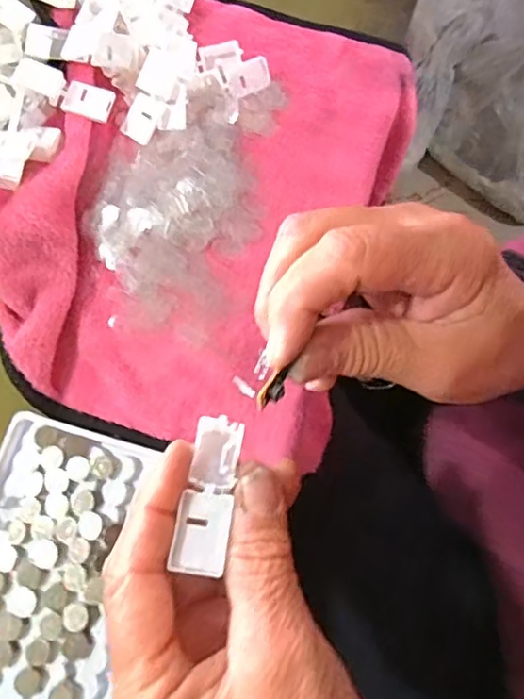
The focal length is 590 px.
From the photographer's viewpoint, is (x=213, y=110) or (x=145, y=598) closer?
(x=145, y=598)

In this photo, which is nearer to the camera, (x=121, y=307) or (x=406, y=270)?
(x=406, y=270)

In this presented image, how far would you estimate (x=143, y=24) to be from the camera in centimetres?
33.3

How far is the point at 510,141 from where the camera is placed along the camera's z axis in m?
0.974

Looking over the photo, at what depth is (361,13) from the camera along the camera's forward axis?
0.366 metres

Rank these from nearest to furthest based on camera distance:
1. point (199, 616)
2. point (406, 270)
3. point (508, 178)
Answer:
1. point (406, 270)
2. point (199, 616)
3. point (508, 178)

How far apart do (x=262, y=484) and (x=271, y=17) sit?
29.8 cm

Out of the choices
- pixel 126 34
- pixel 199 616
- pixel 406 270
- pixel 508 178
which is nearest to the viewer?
pixel 406 270

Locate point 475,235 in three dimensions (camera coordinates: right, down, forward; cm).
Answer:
(7.6, -4.2, 20.5)

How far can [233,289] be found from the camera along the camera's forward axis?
0.335 metres

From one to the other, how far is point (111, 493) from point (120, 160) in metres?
0.187

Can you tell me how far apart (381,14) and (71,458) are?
0.334 metres

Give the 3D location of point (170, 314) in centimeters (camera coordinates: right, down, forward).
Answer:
(-5.1, -2.2, 33.3)

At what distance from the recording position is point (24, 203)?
1.023ft

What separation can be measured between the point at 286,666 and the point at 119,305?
0.202 m

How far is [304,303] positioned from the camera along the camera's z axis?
194 mm

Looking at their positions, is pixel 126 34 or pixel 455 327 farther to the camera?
pixel 126 34

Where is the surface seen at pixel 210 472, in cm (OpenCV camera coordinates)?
(-2.0, 4.6, 24.3)

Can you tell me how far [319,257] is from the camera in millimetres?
195

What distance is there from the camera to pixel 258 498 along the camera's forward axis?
0.230 metres

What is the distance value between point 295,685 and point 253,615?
0.076 feet

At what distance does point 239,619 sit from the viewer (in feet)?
0.701

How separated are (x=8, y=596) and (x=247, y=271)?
197 mm
